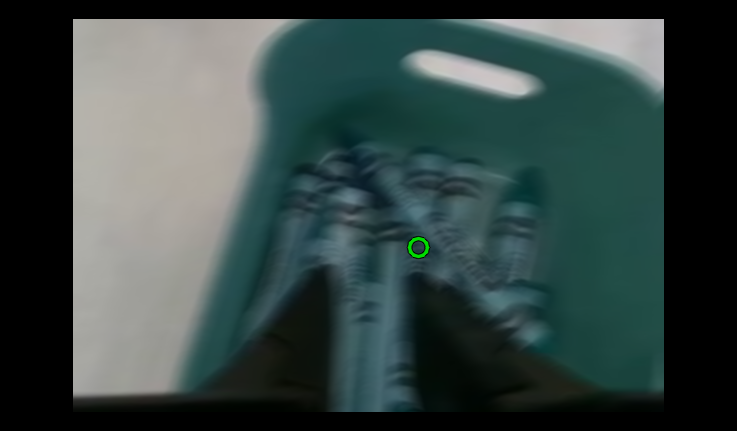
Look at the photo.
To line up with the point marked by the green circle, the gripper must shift right.
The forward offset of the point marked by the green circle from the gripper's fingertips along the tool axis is 5.4 centimeters.
